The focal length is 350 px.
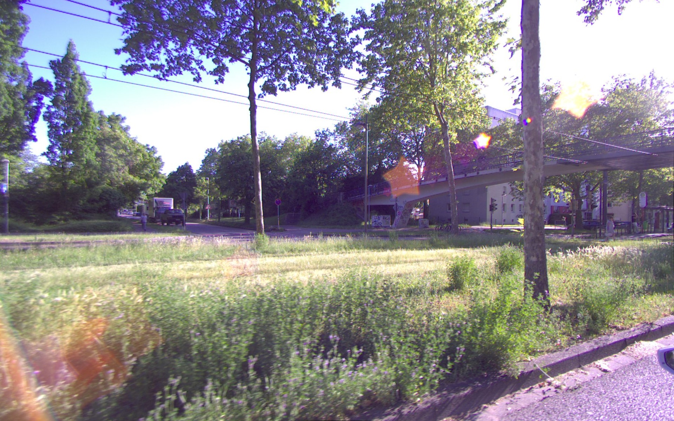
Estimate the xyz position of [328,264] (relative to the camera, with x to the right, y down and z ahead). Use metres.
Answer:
(-0.31, 1.31, 9.17)

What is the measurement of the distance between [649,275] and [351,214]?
33614mm

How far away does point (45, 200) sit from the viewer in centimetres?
2900

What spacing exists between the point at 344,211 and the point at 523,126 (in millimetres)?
36303

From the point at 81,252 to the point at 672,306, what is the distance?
13359 mm

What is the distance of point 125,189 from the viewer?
3742 cm

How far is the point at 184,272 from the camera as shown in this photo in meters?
7.67

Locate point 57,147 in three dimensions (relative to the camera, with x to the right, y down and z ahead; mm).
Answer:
(-22762, -5048, 27895)

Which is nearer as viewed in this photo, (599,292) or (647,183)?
(599,292)

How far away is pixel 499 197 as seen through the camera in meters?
57.3

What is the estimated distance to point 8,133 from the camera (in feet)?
91.6

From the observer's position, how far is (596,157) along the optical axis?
21920 millimetres

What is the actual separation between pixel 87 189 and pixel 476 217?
5121 centimetres

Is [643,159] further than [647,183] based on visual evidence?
No

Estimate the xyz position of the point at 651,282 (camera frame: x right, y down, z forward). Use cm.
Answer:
(607, 131, 673)

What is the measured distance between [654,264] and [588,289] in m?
5.64

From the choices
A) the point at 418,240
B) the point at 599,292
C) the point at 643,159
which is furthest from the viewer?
the point at 643,159

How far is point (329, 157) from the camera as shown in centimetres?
4609

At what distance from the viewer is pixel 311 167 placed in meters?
44.7

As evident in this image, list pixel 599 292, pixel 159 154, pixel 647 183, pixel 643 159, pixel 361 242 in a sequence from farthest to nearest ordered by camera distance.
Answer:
pixel 647 183 → pixel 159 154 → pixel 643 159 → pixel 361 242 → pixel 599 292

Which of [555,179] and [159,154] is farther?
[159,154]

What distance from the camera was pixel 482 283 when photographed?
6.67 m

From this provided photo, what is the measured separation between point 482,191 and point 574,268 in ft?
163
